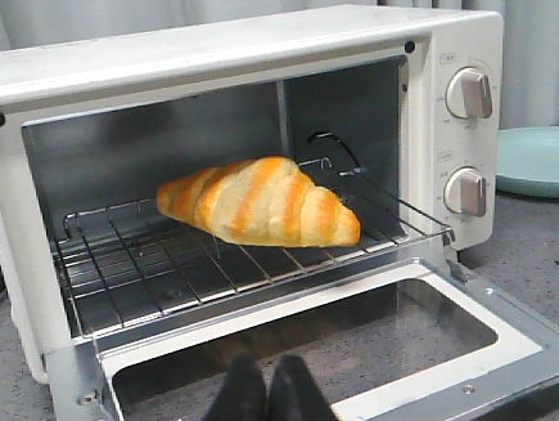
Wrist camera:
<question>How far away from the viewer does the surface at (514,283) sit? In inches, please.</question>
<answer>19.4 in from the camera.</answer>
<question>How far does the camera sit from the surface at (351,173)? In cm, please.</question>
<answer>52.9 cm.</answer>
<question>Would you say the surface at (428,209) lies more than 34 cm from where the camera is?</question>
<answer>Yes.</answer>
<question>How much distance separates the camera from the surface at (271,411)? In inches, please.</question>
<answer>About 3.6 in.</answer>
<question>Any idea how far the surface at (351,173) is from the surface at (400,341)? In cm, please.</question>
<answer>Around 15.2 cm, point to point.</answer>
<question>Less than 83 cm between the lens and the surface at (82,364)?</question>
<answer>Yes.</answer>
